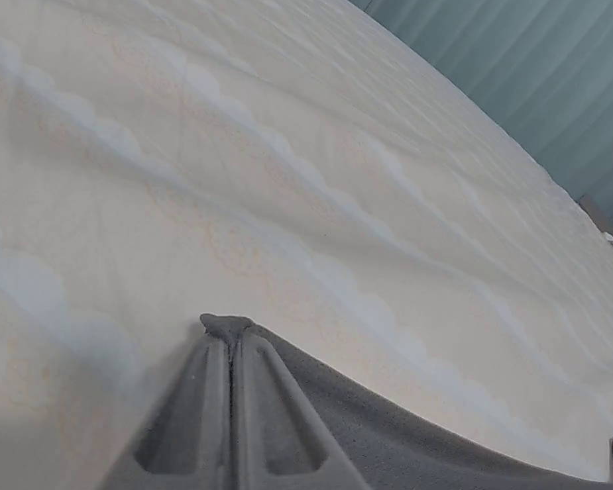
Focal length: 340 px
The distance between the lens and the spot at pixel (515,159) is 74.1 centimetres.
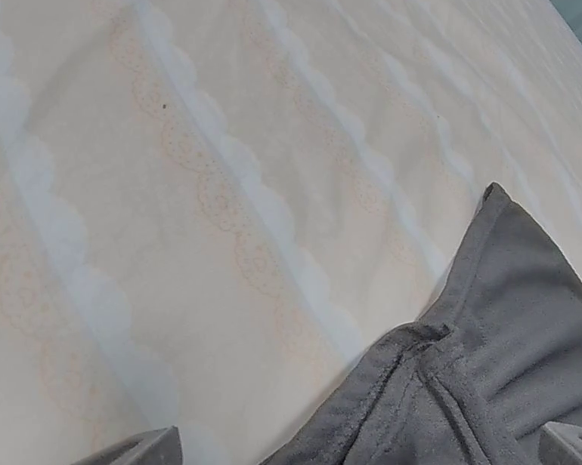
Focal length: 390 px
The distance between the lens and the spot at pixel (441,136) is 25.8 centimetres.
